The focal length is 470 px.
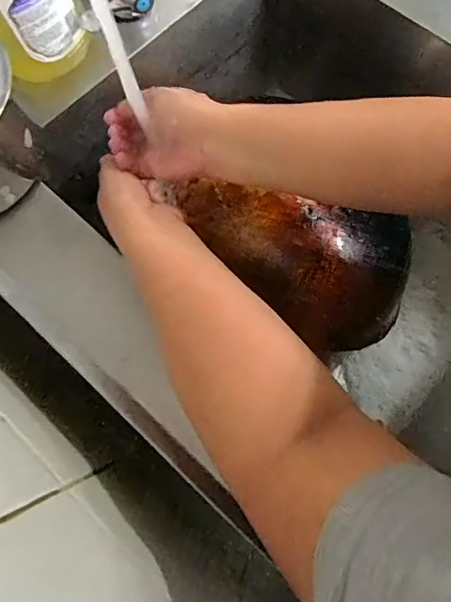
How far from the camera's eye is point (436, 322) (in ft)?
2.20

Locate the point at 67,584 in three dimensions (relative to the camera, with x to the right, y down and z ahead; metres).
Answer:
(-0.071, 0.127, 0.278)

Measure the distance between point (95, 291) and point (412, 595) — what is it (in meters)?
0.32

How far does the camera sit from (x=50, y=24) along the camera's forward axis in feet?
1.29

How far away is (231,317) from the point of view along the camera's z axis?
35.1 centimetres

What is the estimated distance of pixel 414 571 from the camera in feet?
0.67

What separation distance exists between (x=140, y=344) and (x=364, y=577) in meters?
0.24

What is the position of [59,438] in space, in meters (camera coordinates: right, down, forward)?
(-0.126, 0.095, 0.431)

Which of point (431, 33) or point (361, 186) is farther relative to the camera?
point (431, 33)

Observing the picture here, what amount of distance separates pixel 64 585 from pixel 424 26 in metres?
0.56

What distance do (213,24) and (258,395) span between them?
0.47 metres

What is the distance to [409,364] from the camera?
67.0 cm

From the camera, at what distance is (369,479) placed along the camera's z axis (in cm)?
26.3

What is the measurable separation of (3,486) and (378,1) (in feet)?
1.80

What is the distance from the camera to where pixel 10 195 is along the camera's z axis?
0.42 m

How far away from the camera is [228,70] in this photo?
58.4cm

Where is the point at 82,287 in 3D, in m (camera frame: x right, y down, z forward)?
(-0.118, -0.024, 0.434)

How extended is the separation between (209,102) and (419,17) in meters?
0.29

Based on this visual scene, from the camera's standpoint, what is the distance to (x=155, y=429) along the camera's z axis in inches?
15.54
